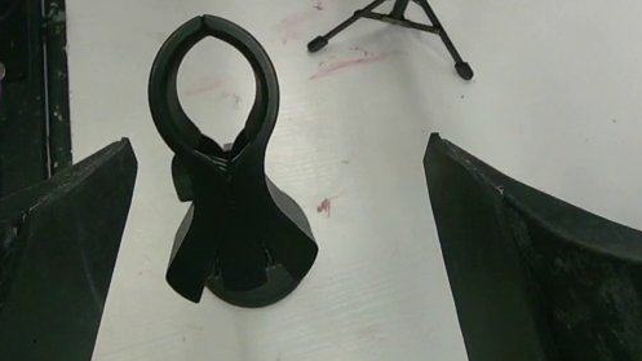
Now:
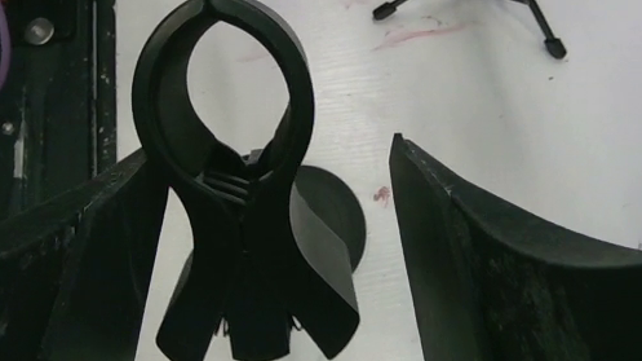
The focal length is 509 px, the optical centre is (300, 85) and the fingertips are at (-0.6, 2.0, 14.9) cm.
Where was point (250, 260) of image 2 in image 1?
[236, 206]
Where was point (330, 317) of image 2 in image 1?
[295, 247]
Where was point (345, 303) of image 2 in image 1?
[310, 240]
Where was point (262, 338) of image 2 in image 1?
[246, 274]
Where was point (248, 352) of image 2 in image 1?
[235, 285]
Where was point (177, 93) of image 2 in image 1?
[174, 95]
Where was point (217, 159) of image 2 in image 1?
[204, 145]
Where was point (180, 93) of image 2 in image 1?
[175, 96]
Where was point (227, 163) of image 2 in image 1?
[211, 148]
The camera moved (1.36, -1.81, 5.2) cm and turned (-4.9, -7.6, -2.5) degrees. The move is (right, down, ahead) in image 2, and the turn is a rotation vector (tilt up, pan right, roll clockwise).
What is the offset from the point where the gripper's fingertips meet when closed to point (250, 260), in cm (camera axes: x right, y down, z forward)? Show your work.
Same point in image 1: (236, 206)
Lens distortion: small
Without the rotation = (236, 206) rotated by (4.9, 7.6, 2.5) degrees = (300, 159)
Disparity in y = 159 - 260 = -101 px
Pixels from centre = 159 - 85 = 74 px
Depth = (focal length * move down - pixels from centre * move ahead) / disparity = (509 * (-1.81) - 74 * 5.2) / (-101) = (-921.29 - 384.8) / (-101) = -1306.09 / (-101) = 12.9 cm
Right of the camera = (x - centre x) * depth / focal length = (250 - 300) * 12.9 / 509 = -1.3 cm
Down from the camera = (y - centre y) * depth / focal length = (260 - 85) * 12.9 / 509 = 4.4 cm
From the fingertips = (right, down, depth) - fingertips = (-1.3, 4.4, 12.9) - (-0.6, 2.0, 14.9) = (-0.7, 2.4, -2.0) cm
Between the fingers? maybe
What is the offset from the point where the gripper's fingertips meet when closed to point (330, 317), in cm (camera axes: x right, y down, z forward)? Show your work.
Same point in image 1: (295, 247)
Lens distortion: small
Without the rotation = (295, 247) rotated by (4.9, 7.6, 2.5) degrees = (356, 202)
Disparity in y = 202 - 317 = -115 px
Pixels from centre = 202 - 85 = 117 px
Depth = (focal length * move down - pixels from centre * move ahead) / disparity = (509 * (-1.81) - 117 * 5.2) / (-115) = (-921.29 - 608.4) / (-115) = -1529.69 / (-115) = 13.3 cm
Right of the camera = (x - centre x) * depth / focal length = (330 - 300) * 13.3 / 509 = 0.8 cm
Down from the camera = (y - centre y) * depth / focal length = (317 - 85) * 13.3 / 509 = 6.1 cm
From the fingertips = (right, down, depth) - fingertips = (0.8, 6.1, 13.3) - (-0.6, 2.0, 14.9) = (1.4, 4.1, -1.6) cm
Between the fingers? maybe
